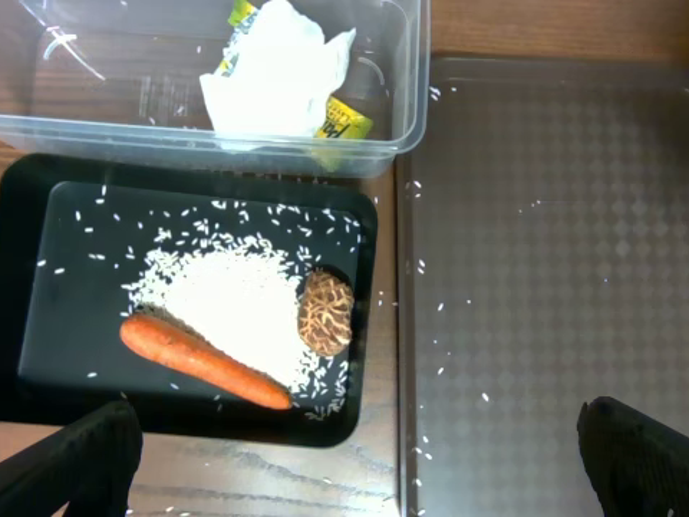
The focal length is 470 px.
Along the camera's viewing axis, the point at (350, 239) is 377 mm out.
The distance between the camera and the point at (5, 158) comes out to 380 mm.
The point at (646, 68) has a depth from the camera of 403 mm.
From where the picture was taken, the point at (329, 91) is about 365 mm away.
